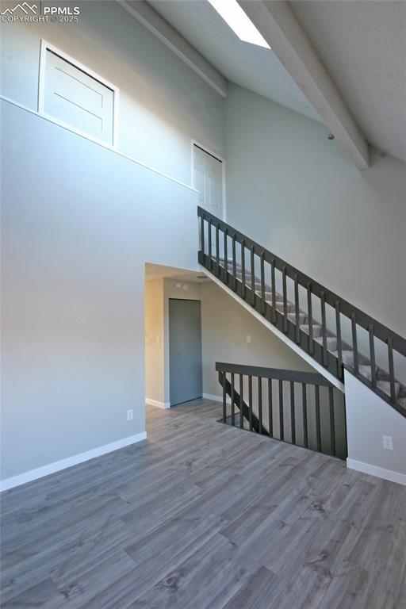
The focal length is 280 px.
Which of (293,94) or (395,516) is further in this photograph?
(293,94)

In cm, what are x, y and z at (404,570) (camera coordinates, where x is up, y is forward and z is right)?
(-162, 172, 123)

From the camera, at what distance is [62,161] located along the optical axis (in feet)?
10.2

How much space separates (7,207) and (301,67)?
2.82 meters

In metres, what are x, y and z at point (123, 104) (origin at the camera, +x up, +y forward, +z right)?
(2.95, 4.16, -1.17)

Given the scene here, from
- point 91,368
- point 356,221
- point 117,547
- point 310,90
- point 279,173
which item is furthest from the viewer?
point 279,173

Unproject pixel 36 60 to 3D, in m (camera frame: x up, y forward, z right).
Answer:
(2.82, 3.28, -1.93)

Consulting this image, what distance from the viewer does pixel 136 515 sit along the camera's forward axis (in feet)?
7.38

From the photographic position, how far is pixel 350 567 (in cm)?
175

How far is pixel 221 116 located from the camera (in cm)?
603

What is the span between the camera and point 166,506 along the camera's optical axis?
235cm

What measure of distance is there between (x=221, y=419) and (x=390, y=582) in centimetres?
291

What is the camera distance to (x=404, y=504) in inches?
91.9

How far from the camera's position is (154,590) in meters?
1.61

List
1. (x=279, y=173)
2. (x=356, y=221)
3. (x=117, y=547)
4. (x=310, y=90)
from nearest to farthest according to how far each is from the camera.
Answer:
(x=117, y=547) → (x=310, y=90) → (x=356, y=221) → (x=279, y=173)

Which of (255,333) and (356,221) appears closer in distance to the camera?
(356,221)

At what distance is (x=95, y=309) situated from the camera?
130 inches

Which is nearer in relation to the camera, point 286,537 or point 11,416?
point 286,537

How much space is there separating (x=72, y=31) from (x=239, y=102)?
3311mm

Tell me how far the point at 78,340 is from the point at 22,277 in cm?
85

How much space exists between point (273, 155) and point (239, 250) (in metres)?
1.84

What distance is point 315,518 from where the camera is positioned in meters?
2.18

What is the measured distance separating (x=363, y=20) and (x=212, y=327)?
4.72m
